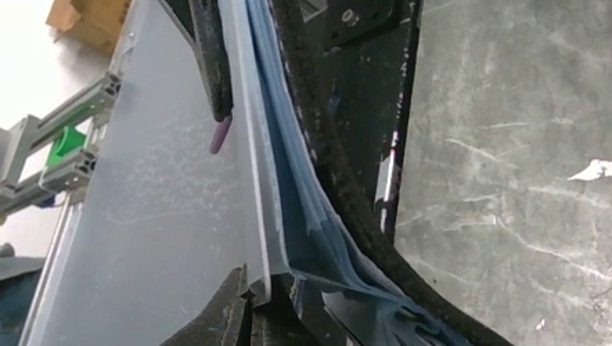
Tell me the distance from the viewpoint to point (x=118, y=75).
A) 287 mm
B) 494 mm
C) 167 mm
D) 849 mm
D
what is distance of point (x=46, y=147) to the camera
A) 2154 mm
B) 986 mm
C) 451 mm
B
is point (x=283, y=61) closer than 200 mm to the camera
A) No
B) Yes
B
